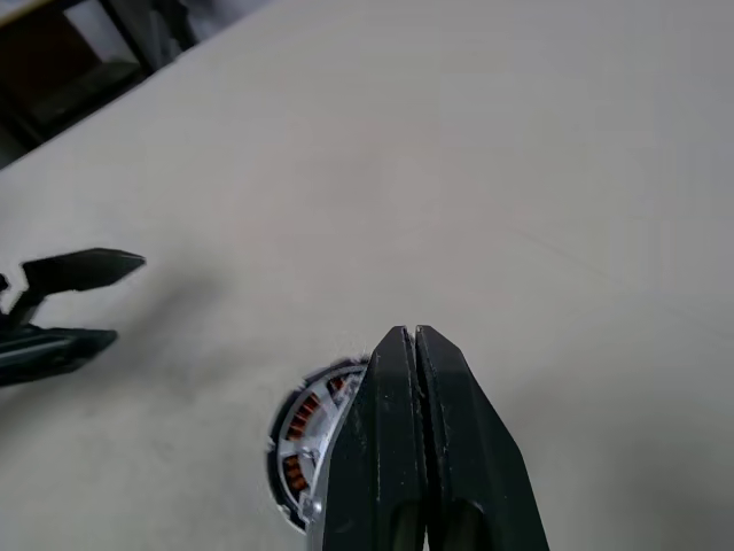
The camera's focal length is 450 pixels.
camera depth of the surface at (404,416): 2.7 inches
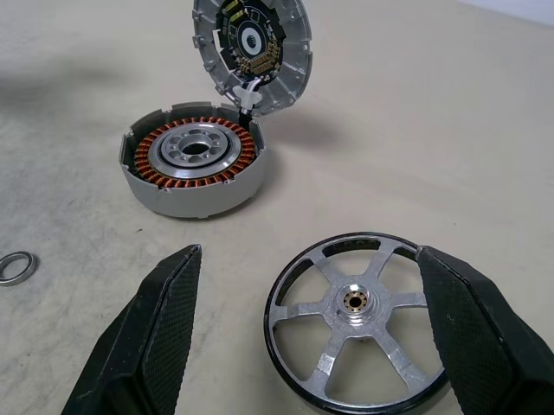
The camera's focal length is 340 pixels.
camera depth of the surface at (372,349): 5.6 inches
